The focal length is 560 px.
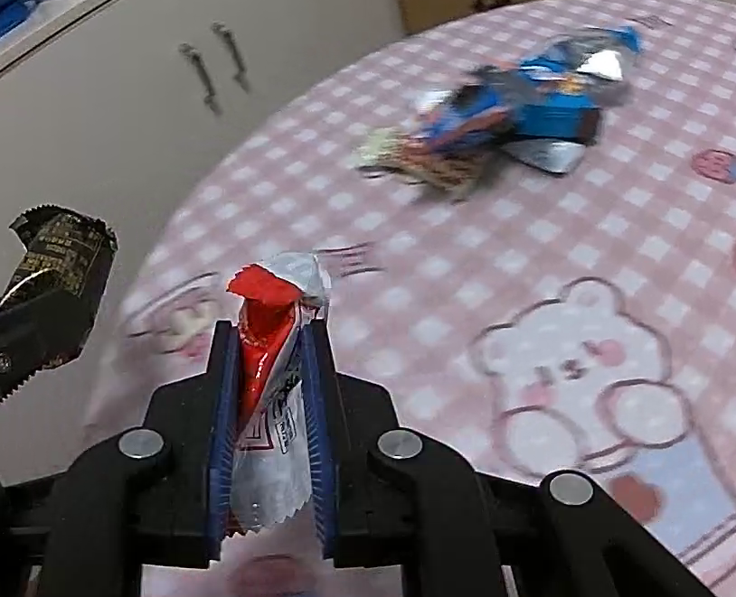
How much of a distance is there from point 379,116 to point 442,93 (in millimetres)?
45

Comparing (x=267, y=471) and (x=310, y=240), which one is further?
(x=310, y=240)

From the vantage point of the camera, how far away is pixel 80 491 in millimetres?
67

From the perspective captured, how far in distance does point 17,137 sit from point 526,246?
62.8 cm

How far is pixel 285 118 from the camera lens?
366 mm

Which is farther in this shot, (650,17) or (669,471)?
(650,17)

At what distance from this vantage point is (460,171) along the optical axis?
0.891 feet

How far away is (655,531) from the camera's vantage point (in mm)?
155

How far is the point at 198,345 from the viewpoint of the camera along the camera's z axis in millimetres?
248

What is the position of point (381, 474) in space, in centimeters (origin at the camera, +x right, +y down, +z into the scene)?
(0.3, 2.7, 8.2)

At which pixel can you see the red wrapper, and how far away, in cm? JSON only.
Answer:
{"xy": [268, 365], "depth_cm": 11.8}

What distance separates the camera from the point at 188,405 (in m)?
0.094

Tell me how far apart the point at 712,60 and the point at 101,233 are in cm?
37.9

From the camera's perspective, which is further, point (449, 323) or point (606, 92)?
point (606, 92)

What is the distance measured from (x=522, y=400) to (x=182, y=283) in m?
0.179

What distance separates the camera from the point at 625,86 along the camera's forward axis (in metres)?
0.305

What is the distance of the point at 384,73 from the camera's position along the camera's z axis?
376mm

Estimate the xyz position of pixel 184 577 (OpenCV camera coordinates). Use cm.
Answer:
(-6.0, 10.4, 17.6)
